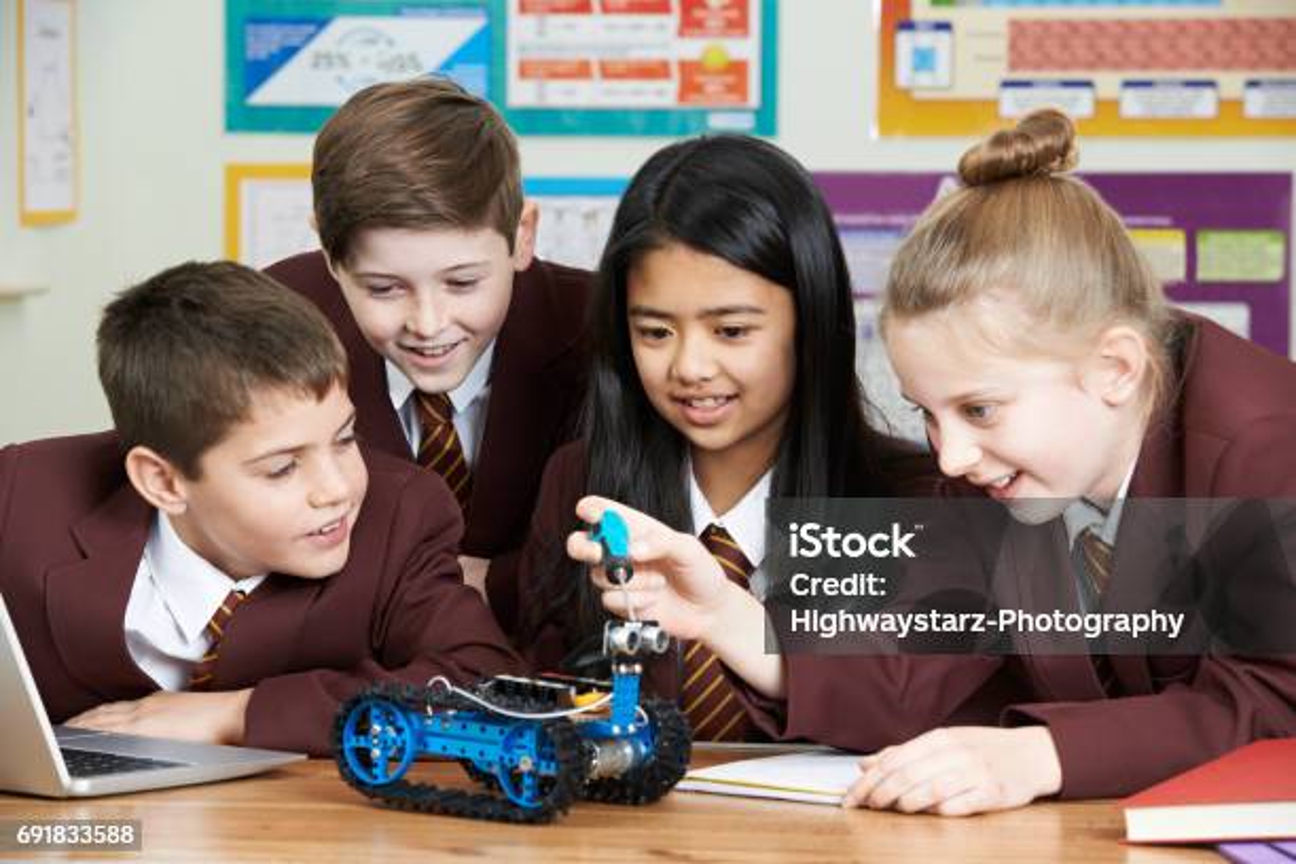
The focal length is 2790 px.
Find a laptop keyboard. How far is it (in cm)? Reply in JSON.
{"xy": [109, 763], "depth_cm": 192.9}
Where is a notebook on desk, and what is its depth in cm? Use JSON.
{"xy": [782, 778], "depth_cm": 190.7}
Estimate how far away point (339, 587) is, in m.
2.23
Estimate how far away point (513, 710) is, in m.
1.79
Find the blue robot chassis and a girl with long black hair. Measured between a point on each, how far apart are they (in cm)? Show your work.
Blue robot chassis: at (524, 729), depth ≈ 177.6 cm
Girl with long black hair: at (710, 403), depth ≈ 225.4 cm
Offset across the image ≈ 24.8 cm
Depth offset = 225.4 - 177.6 = 47.8 cm
Total distance = sqrt(offset across the image^2 + depth offset^2) = sqrt(24.8^2 + 47.8^2) = 53.9 cm
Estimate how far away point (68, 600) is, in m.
2.21
